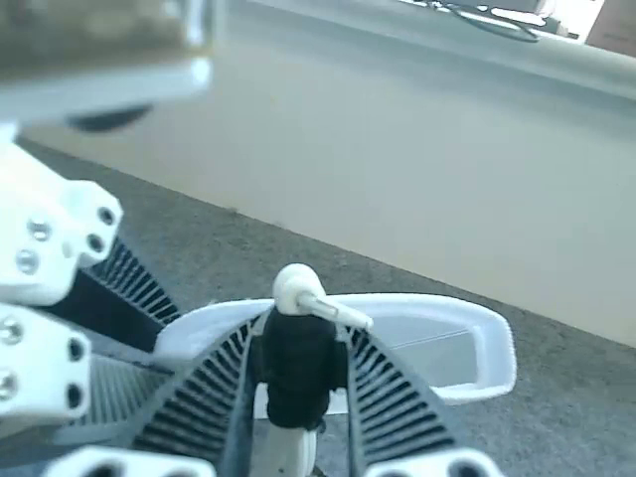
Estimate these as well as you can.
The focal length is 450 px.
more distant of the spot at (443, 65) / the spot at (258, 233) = spot at (258, 233)
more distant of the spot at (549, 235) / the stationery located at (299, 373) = spot at (549, 235)
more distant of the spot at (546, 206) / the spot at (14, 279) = spot at (546, 206)
